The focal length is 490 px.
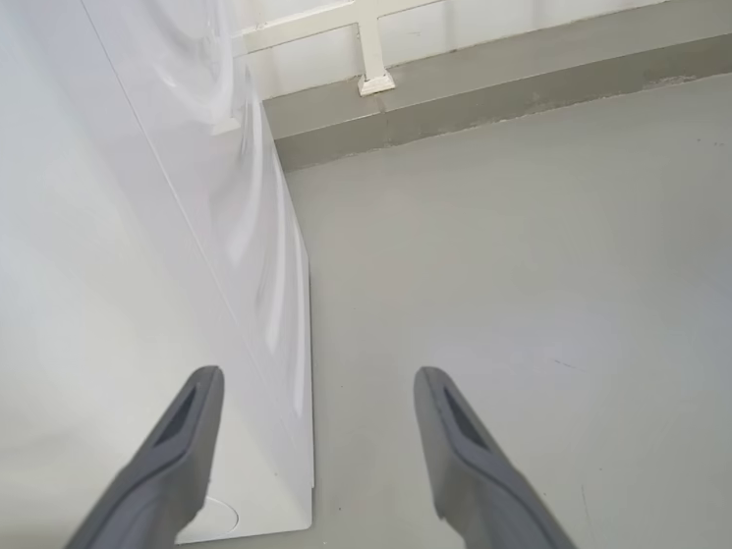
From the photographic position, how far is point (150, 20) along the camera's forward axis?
0.823 feet

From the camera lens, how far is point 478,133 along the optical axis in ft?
3.066

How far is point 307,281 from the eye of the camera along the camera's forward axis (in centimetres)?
65.1

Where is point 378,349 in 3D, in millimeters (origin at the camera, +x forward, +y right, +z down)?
(578, 16, 91)

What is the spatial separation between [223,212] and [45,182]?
0.144 m

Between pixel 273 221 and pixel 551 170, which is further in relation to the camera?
pixel 551 170

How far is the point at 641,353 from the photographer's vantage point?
0.523 meters

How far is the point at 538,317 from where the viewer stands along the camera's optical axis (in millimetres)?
580

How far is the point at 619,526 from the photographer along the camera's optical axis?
39.4 centimetres

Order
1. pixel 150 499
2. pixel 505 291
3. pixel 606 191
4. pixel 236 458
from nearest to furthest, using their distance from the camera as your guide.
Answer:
pixel 150 499 < pixel 236 458 < pixel 505 291 < pixel 606 191

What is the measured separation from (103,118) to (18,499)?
0.319 metres

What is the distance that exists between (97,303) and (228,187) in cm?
14.9

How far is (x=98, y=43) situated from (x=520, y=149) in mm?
786

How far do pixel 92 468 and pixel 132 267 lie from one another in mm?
190

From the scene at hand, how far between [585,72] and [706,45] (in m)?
0.219

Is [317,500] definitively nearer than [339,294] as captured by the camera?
Yes

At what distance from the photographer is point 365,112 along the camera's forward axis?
0.918 meters

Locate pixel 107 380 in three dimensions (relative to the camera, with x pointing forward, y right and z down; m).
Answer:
(0.251, -0.144, 0.060)

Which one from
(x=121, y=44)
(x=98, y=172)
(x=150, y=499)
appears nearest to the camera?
(x=150, y=499)

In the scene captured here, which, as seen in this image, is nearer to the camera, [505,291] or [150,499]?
[150,499]

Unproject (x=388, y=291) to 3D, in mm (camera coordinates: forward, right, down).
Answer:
(652, 30, 25)

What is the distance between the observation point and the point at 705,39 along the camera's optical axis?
36.59 inches

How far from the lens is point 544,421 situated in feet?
1.560
